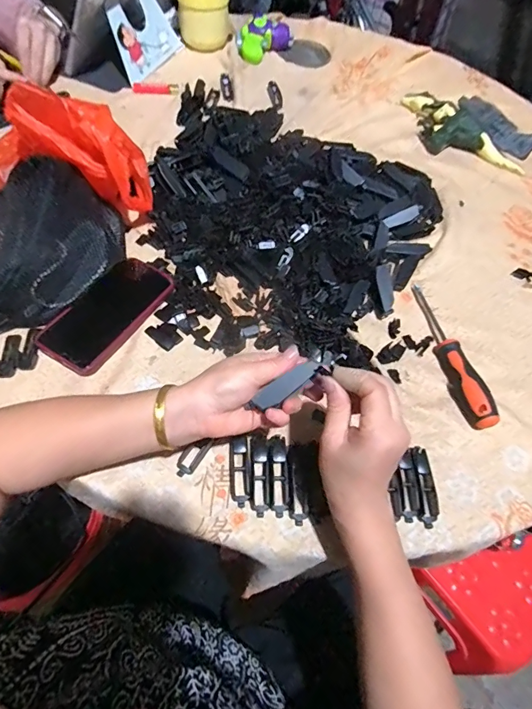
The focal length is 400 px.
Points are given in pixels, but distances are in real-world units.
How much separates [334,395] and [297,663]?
38.9 cm

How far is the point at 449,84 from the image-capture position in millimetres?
834

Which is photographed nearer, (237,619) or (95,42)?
(237,619)

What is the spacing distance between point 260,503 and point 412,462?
0.525 ft

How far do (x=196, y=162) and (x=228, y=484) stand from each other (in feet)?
1.486

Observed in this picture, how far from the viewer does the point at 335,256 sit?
50.0 centimetres

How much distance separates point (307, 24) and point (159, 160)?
0.678m

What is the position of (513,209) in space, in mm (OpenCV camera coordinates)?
(395, -232, 632)

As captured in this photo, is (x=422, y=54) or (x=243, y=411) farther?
(x=422, y=54)

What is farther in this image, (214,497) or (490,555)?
(490,555)

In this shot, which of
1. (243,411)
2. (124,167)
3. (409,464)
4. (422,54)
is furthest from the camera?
(422,54)

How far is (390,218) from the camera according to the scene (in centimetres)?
56.8

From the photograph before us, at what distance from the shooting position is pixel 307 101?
743 mm

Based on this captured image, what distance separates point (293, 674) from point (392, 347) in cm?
41.6

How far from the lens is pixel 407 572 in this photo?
336 millimetres

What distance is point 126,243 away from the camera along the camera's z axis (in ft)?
1.704

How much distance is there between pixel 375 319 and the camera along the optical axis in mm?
500

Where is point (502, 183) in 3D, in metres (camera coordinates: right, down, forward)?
(0.395, -0.285, 0.661)

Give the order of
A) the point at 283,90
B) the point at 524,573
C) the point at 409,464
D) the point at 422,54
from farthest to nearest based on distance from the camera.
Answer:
1. the point at 422,54
2. the point at 283,90
3. the point at 524,573
4. the point at 409,464

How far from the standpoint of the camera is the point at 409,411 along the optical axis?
0.437 meters

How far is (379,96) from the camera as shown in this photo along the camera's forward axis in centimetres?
77.0

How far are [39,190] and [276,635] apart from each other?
0.611 m

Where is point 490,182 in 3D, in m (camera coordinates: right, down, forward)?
(0.374, -0.286, 0.658)
